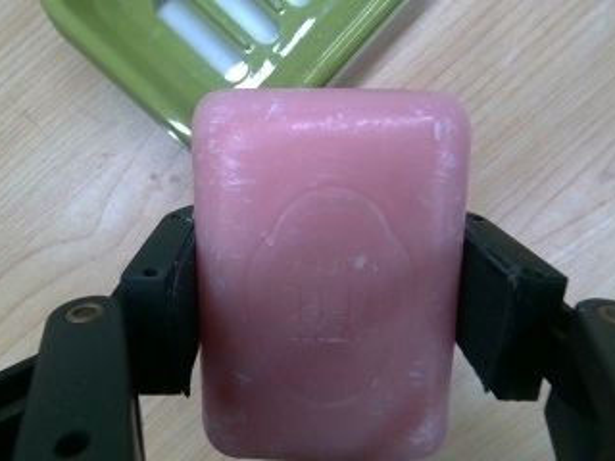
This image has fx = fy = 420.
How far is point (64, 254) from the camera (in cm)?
17.2
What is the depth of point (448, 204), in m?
0.078
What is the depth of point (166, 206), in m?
0.168
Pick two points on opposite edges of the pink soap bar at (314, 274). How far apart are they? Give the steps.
Real size ≈ 5.2 cm
Opposite edges: (198, 274), (458, 274)
Apparent size = 458 - 198 = 260 px
